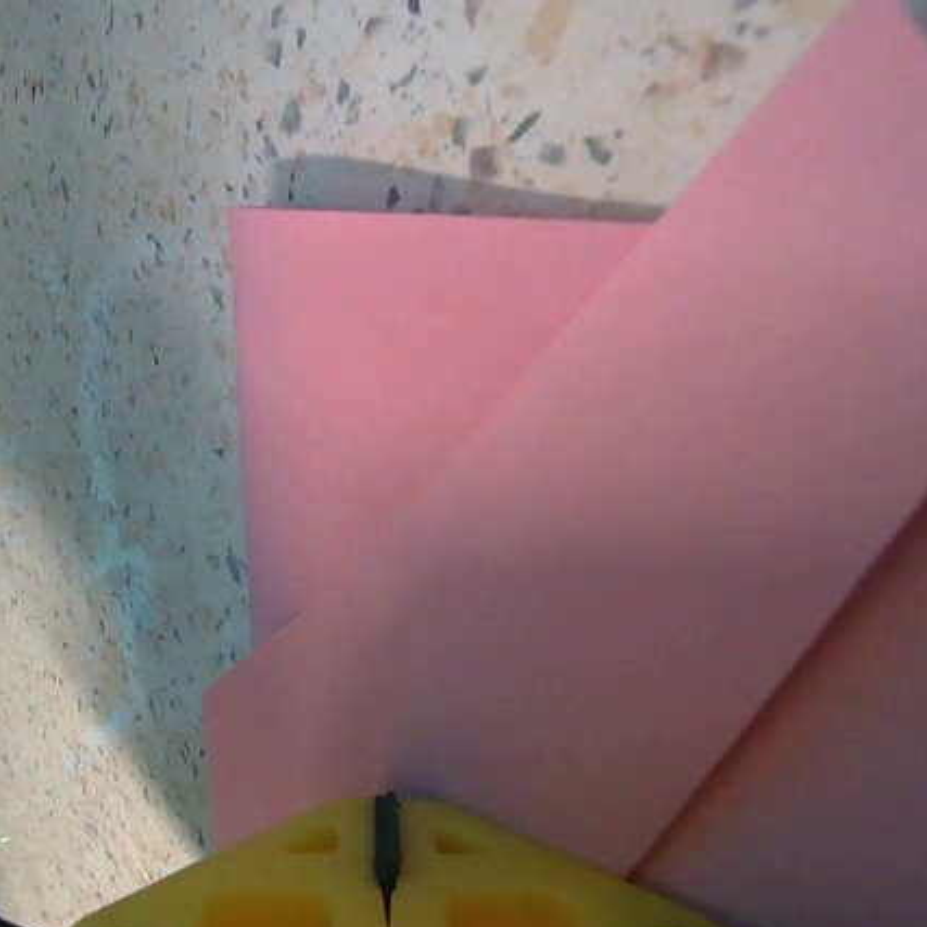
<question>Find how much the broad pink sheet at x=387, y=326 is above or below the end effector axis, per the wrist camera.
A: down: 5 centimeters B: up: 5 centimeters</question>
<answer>B</answer>
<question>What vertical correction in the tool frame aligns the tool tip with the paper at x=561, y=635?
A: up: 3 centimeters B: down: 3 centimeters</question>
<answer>A</answer>
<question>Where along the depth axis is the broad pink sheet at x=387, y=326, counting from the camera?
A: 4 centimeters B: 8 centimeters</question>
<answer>B</answer>
